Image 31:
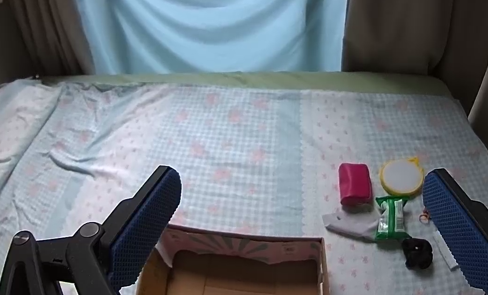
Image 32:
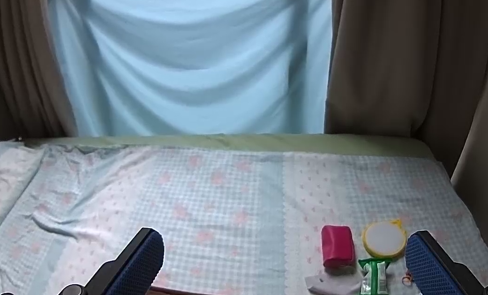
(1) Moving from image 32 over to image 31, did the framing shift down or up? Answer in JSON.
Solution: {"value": "down"}
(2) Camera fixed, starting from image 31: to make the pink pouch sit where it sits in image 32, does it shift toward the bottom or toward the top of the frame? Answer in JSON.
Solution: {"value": "toward the bottom"}
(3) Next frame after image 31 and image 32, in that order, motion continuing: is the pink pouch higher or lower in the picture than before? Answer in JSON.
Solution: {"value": "lower"}
